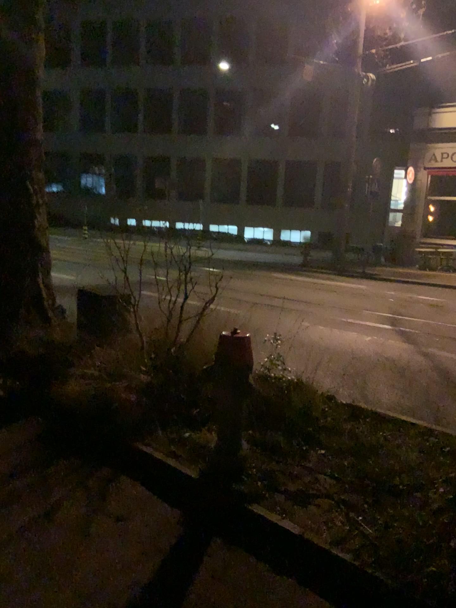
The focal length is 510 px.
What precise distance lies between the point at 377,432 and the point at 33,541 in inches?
81.1

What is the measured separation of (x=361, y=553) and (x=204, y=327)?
2210mm

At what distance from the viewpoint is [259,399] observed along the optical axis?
3504 mm

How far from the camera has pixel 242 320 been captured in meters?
4.12

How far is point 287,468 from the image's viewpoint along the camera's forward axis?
2822 millimetres

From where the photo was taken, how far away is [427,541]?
211 centimetres

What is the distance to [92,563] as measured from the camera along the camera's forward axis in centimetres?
216

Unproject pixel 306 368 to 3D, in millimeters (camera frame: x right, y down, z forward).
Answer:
(596, 532, 3803)

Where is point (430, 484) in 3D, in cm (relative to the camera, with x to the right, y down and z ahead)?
(95, 88, 237)

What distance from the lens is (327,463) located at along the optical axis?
287 centimetres

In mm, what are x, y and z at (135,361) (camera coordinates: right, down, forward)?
(-714, 496, 3943)

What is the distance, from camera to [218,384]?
9.07ft

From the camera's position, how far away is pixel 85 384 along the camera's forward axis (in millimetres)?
3586

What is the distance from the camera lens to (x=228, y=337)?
2703mm

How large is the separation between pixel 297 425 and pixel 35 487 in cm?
161
